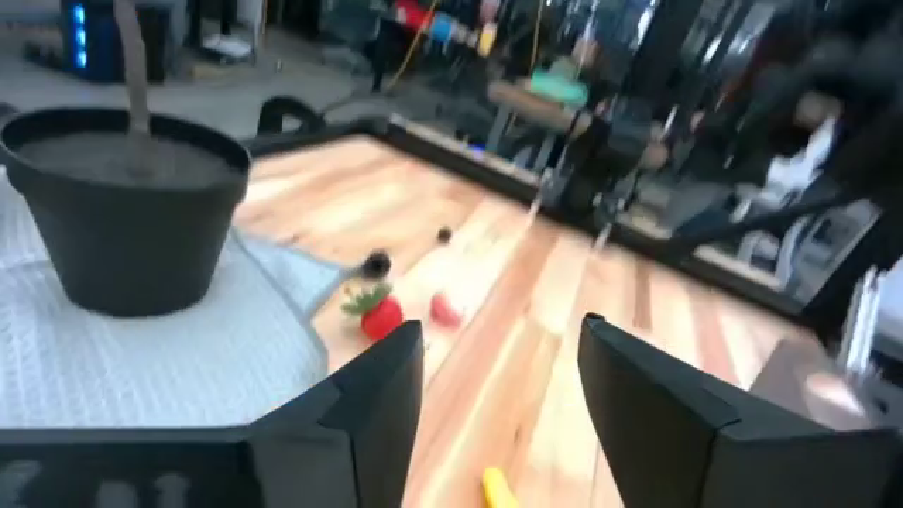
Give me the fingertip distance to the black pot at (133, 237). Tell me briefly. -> My estimate: 231 millimeters.
